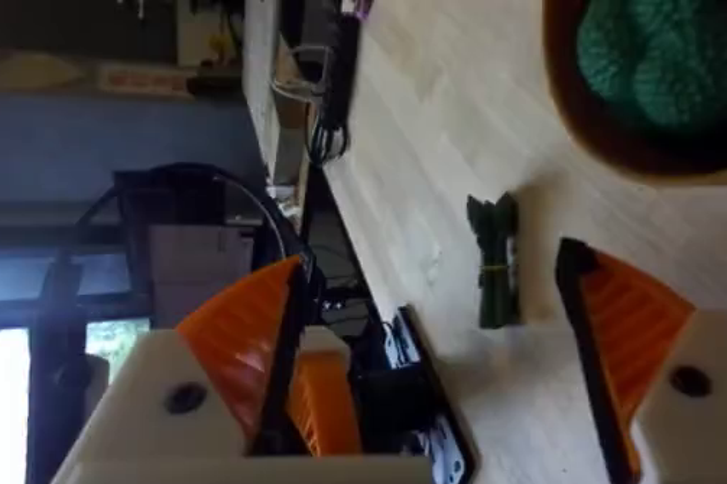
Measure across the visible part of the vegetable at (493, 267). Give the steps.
Physical size ≈ 9.7 cm
Edges: (492, 203), (494, 328)
Size in the image = √((494 - 492)² + (328 - 203)²) = 125 px
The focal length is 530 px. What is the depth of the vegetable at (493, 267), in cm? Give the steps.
Depth = focal length × physical size / size in the image = 530 × 9.7 / 125 = 41.1 cm
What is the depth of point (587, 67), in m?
0.179
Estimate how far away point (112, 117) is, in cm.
277.6
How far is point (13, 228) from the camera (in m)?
2.523
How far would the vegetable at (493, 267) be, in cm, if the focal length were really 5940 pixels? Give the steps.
Depth = focal length × physical size / size in the image = 5940 × 9.7 / 125 = 460.9 cm
